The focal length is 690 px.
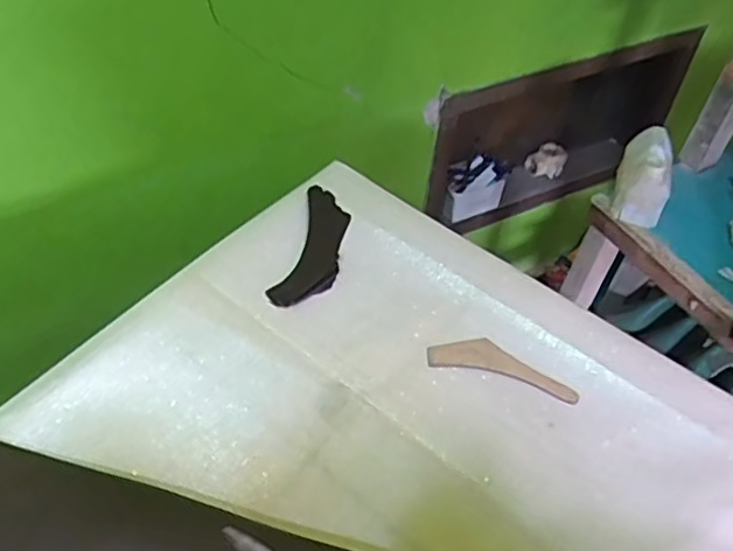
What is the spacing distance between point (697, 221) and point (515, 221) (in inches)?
23.52

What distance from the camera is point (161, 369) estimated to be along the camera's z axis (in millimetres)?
681

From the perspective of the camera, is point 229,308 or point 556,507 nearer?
point 556,507

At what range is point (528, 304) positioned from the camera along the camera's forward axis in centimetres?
74.6

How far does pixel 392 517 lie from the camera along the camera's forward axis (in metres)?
0.598

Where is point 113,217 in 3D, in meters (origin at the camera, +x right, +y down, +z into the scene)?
(-0.426, -0.097, 1.161)

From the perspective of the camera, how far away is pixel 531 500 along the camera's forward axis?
619mm

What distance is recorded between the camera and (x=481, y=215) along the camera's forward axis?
154.2 cm

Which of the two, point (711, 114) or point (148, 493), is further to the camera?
point (711, 114)

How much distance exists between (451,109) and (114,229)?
66.5 centimetres

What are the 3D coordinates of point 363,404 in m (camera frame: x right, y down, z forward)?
(-0.003, 0.126, 0.670)

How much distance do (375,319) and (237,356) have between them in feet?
0.486

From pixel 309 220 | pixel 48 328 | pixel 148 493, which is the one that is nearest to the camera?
pixel 148 493

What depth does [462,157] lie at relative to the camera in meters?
1.536

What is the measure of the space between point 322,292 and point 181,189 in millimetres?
544

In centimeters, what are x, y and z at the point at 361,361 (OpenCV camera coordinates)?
(-0.5, 8.7, 70.0)

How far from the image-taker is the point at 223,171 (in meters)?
1.204

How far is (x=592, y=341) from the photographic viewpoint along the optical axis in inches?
28.31

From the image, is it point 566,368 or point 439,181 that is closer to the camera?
point 566,368

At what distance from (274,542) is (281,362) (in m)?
0.194

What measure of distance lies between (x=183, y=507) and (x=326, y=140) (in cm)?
82.2

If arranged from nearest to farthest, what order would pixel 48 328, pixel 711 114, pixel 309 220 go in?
pixel 309 220 → pixel 711 114 → pixel 48 328

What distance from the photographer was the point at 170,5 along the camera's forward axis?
37.08 inches
